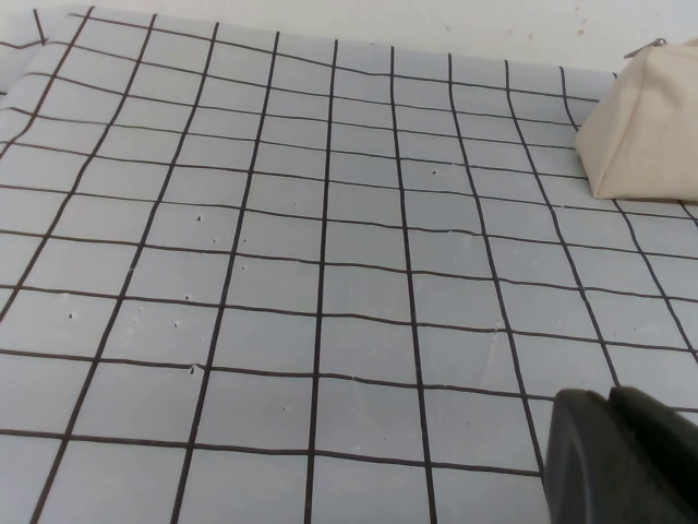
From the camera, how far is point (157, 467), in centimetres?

32.1 cm

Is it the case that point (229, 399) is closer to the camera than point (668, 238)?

yes

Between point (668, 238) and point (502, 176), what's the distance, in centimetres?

13.8 cm

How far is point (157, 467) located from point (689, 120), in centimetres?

44.9 cm

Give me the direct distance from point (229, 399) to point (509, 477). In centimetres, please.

15.2 cm

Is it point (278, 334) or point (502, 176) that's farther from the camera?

point (502, 176)

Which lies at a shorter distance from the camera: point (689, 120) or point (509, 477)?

point (509, 477)

